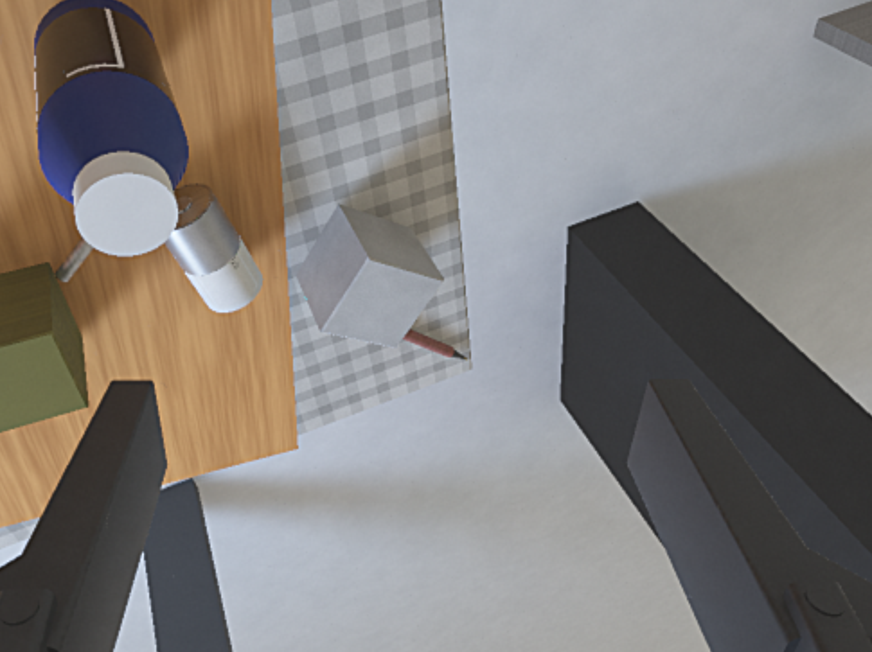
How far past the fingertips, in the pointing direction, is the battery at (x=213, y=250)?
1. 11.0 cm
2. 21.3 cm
2. 21.3 cm

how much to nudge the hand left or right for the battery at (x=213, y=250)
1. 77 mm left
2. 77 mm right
1. 77 mm left

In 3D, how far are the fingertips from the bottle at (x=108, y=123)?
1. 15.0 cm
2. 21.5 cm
1. 15.0 cm

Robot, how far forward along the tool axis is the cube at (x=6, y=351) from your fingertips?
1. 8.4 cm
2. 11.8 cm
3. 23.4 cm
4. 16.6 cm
4. 16.6 cm

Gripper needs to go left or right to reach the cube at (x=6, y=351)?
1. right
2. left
2. left

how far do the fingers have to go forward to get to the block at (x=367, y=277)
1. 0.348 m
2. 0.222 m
2. 0.222 m

